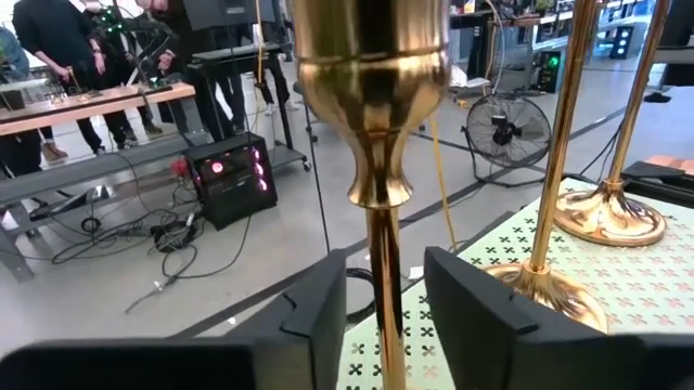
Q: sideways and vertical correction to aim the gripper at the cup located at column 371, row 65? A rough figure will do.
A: Move 1 centimetre left and 6 centimetres up.
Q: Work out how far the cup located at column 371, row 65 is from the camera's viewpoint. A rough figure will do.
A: 7 centimetres.
